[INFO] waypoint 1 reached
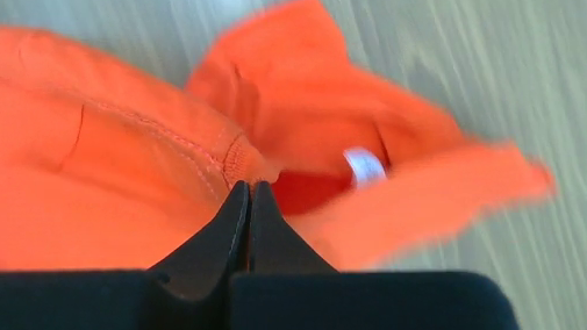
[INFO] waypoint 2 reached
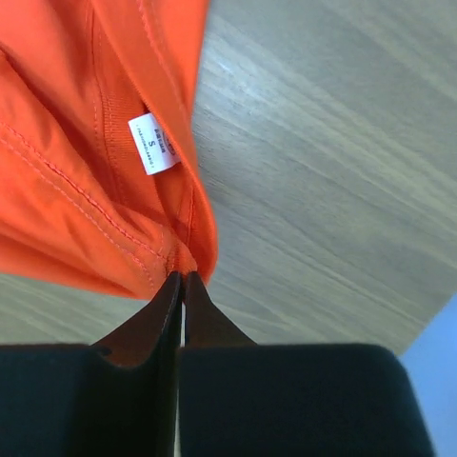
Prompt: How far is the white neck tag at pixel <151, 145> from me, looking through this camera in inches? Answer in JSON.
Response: {"result_in": 6.8}

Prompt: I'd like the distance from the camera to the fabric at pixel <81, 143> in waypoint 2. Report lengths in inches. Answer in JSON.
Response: {"result_in": 7.1}

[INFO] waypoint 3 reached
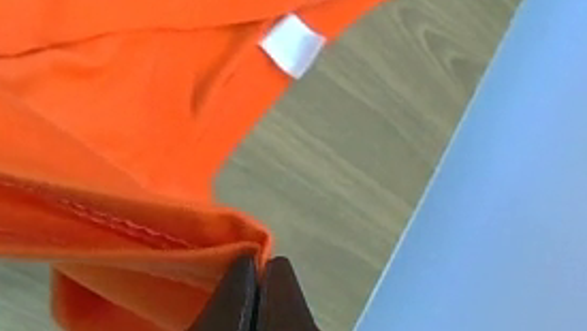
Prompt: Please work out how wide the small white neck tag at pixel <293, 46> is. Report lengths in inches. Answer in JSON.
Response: {"result_in": 1.1}

